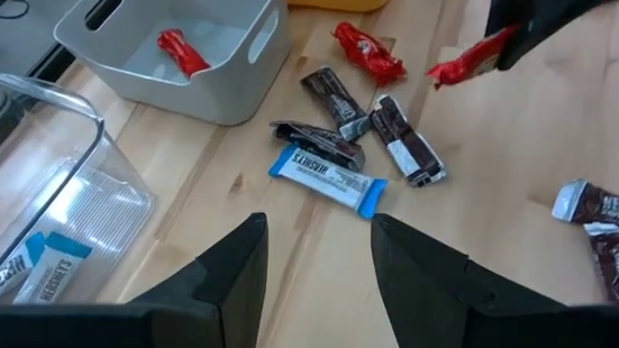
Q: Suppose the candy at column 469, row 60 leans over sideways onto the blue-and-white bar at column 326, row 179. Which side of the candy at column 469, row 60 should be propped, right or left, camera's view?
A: left
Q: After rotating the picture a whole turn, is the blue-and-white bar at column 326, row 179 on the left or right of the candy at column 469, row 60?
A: left
